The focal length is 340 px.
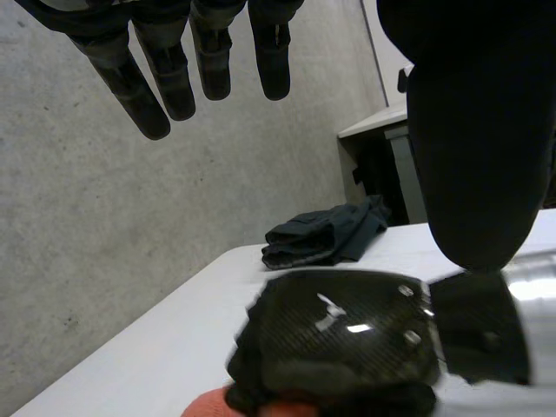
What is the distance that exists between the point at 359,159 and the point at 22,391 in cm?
167.2

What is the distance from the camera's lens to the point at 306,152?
1405 millimetres

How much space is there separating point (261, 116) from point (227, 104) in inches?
6.66

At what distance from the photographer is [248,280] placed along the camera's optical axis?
70.5cm

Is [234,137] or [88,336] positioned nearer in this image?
[88,336]

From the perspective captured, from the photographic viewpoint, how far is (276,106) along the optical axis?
4.117 feet

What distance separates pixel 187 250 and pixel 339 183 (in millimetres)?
978

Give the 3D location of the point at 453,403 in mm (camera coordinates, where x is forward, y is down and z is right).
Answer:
(302, 172, 156)

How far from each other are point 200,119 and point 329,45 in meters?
1.096

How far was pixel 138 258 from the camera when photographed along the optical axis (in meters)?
0.733

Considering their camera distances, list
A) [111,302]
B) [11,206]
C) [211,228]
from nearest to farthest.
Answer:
[11,206] → [111,302] → [211,228]

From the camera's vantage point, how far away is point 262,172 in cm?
114.3

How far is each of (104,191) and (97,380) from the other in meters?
0.351

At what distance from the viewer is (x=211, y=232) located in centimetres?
91.9

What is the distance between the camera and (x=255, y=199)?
109.5 centimetres

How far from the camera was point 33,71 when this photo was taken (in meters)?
0.605

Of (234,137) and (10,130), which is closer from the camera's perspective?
(10,130)

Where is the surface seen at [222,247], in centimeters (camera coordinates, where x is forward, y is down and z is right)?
(94.8, 9.9, -15.5)

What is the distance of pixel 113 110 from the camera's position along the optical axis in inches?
28.42

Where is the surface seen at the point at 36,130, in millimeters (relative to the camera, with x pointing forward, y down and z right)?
(598, -143, -430)

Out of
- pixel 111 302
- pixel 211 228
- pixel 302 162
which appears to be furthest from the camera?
pixel 302 162

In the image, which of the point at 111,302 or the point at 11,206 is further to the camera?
the point at 111,302

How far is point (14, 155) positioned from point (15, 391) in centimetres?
38.2
